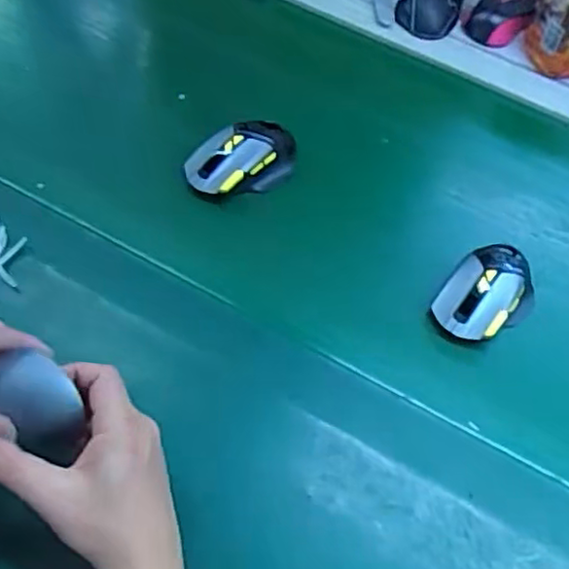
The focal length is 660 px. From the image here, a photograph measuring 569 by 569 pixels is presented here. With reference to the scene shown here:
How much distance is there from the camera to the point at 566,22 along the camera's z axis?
672 mm

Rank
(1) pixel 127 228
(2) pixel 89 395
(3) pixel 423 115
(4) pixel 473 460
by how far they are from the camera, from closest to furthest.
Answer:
(2) pixel 89 395 < (4) pixel 473 460 < (1) pixel 127 228 < (3) pixel 423 115

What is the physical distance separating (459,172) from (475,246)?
0.097m

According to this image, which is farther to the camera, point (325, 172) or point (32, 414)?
point (325, 172)

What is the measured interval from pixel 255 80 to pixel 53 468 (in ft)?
1.553

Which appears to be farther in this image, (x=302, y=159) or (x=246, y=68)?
(x=246, y=68)

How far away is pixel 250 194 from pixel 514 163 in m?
0.277

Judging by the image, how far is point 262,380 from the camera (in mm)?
547

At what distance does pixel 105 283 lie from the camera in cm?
59.8

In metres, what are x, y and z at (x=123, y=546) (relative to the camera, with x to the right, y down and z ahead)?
(-0.097, 0.159, 0.408)

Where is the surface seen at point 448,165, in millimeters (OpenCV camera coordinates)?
(169, -122, 667)

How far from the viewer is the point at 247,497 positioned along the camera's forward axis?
1.636ft

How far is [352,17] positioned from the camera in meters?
0.787

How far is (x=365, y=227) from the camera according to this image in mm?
633

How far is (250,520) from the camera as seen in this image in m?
0.491

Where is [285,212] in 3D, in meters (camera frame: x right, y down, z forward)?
(0.002, -0.070, 0.647)

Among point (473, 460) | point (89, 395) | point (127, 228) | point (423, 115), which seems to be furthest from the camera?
point (423, 115)

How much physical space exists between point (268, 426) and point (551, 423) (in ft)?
0.782

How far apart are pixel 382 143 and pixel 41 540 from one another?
469 mm

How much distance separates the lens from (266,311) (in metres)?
0.586

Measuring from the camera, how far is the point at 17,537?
47.6 cm

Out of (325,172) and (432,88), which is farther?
(432,88)

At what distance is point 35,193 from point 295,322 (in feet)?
0.934
